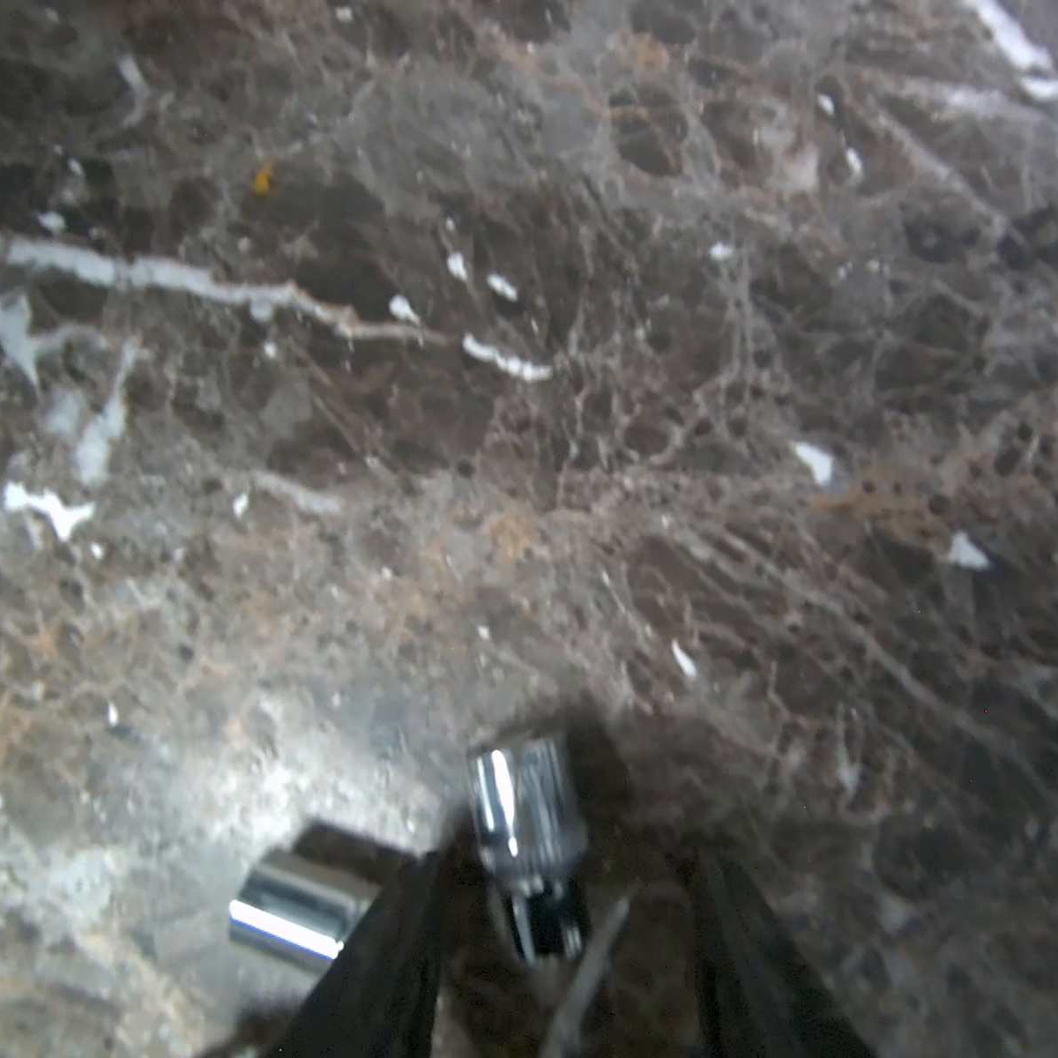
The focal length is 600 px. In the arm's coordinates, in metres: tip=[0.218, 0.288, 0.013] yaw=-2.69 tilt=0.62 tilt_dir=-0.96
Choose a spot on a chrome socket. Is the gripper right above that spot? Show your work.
Chrome socket: at (525, 812)
Where the gripper would land: (562, 881)
Error right in the picture ≈ -0.006 m
Error up in the picture ≈ 0.012 m
Picture right, in the arm's axes = (cos(yaw), sin(yaw)) = (cos(-2.69), sin(-2.69)) = (-0.900, -0.436)
Picture up, in the arm's axes = (-sin(yaw), cos(yaw)) = (0.436, -0.900)
Move = error right × picture right + error up × picture up = -0.006 × (-0.900, -0.436) + 0.012 × (0.436, -0.900) = (0.011, -0.008) m
New position = tip + move = (0.218, 0.288) + (0.011, -0.008) = (0.229, 0.280) m
Distance to move = √(0.011² + (-0.008)²) = 0.014 m
Lined up (within 0.02 m)? 0.014 < 0.02, so yes
